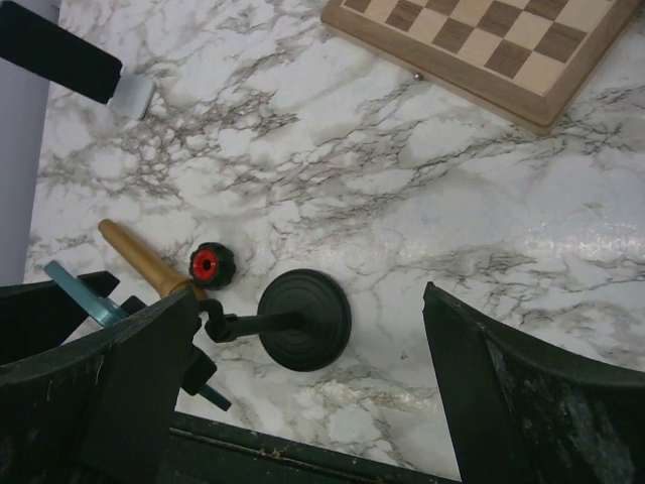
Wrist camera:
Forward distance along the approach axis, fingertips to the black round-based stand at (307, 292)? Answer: roughly 16.1cm
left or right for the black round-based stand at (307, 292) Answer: left
